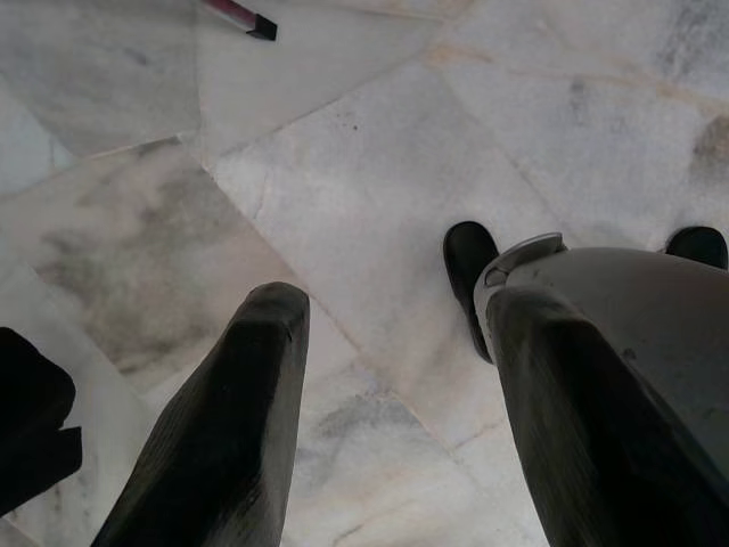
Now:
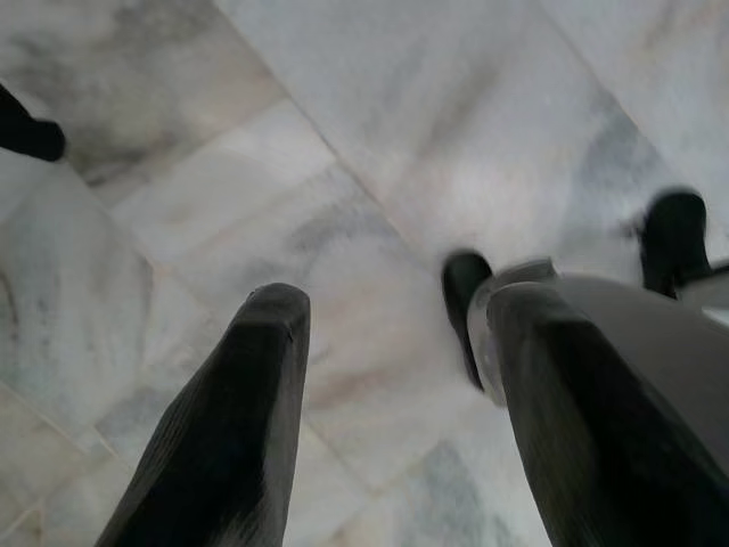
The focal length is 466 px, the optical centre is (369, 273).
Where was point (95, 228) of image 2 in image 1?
[129, 411]
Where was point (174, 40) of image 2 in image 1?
[198, 240]
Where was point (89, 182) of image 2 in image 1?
[122, 370]
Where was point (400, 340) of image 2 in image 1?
[424, 517]
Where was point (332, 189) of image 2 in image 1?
[355, 380]
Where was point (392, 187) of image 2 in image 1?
[413, 378]
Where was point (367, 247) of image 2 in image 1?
[390, 433]
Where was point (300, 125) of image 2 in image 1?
[322, 321]
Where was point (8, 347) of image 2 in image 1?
[51, 517]
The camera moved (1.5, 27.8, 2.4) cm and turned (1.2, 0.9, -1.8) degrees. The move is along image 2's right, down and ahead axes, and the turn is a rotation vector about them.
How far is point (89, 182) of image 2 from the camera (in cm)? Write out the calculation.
Same point in image 1: (122, 370)
Lens distortion: small
Corrected for the turn = (122, 370) rotated by (-1.2, -0.9, 1.8) degrees = (108, 373)
Parallax in y = 373 - 182 = 191 px
Pixels from centre = 373 - 273 = 100 px
Depth = (focal length · move down - pixels from centre · move ahead) / parallax = (466 · 27.8 - 100 · 2.4) / 191 = (12954.8 - 240) / 191 = 12714.8 / 191 = 66.6 cm
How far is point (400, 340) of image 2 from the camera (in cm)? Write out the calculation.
Same point in image 1: (424, 517)
Lens distortion: small
Corrected for the turn = (424, 517) rotated by (-1.2, -0.9, 1.8) degrees = (409, 531)
Parallax in y = 531 - 340 = 191 px
Pixels from centre = 531 - 273 = 258 px
Depth = (focal length · move down - pixels from centre · move ahead) / parallax = (466 · 27.8 - 258 · 2.4) / 191 = (12954.8 - 619.2) / 191 = 12335.6 / 191 = 64.6 cm
